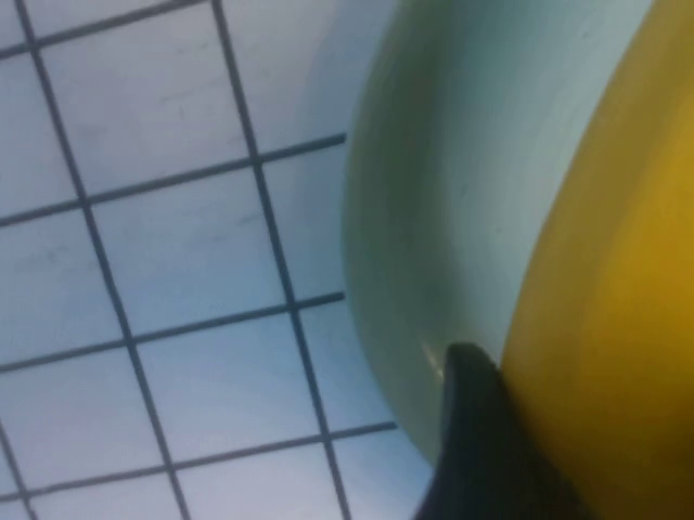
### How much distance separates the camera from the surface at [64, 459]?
203mm.

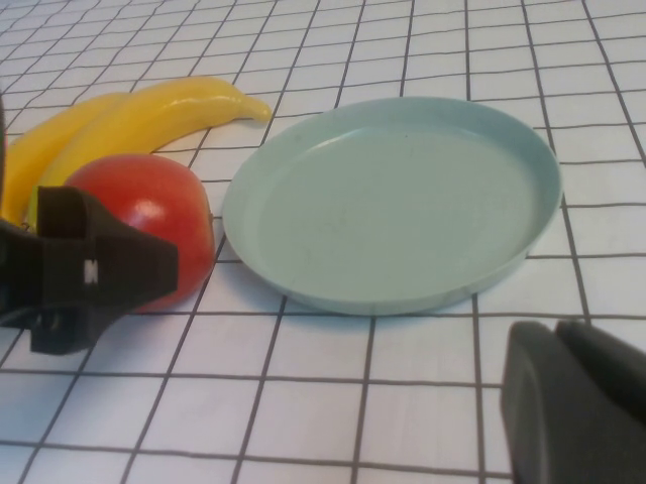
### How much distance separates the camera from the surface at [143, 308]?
334mm.

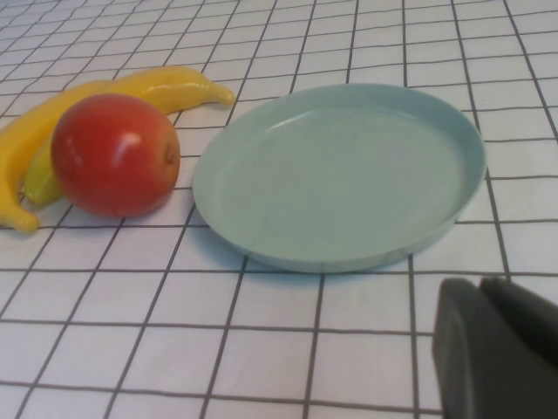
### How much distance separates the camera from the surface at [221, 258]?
332mm.

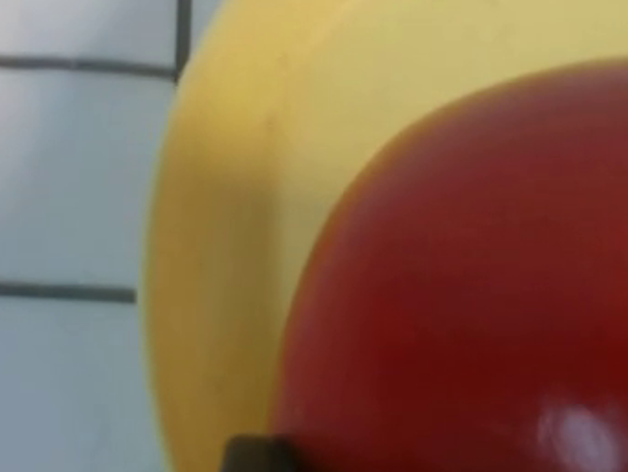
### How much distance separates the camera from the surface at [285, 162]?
178mm.

